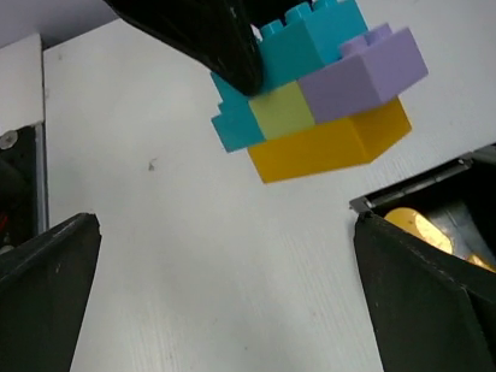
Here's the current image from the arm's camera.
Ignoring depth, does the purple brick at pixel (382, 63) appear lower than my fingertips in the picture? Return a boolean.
false

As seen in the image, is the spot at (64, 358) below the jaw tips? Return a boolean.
true

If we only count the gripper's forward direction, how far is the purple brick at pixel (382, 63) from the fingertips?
0.046 meters

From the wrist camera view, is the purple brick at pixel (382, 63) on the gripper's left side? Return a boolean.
false

